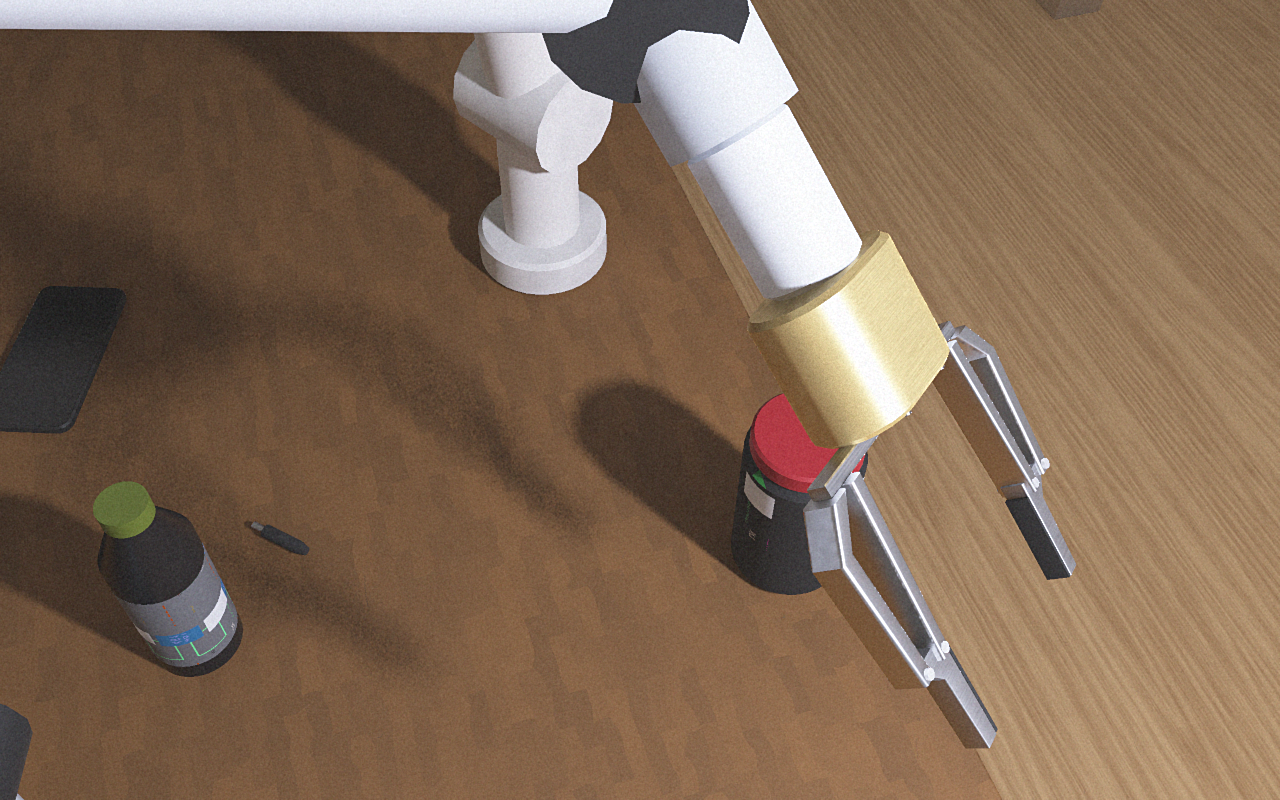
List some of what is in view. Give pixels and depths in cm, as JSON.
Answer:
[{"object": "phone", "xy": [57, 357], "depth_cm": 93.5}, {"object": "plug", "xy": [281, 538], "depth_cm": 83.2}]

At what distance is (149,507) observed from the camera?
673 mm

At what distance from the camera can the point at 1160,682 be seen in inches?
58.13

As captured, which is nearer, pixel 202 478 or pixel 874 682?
pixel 874 682

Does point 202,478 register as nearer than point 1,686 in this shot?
No

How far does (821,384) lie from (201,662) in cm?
51.0

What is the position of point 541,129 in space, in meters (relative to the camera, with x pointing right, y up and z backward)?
(-0.071, 0.194, -0.855)

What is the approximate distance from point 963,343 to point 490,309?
1.785ft

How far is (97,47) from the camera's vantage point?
1202 mm

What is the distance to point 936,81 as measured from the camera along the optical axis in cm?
223.4

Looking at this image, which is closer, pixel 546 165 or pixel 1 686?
pixel 1 686

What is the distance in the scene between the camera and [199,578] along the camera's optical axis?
718 mm

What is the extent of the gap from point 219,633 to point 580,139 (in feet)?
1.420

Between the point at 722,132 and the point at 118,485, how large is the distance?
0.440 metres

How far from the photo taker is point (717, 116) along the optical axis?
41.5 centimetres

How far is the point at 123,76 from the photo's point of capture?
1173 millimetres

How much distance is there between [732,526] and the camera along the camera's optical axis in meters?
0.854

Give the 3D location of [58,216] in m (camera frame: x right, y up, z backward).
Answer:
(-0.510, 0.161, -1.047)
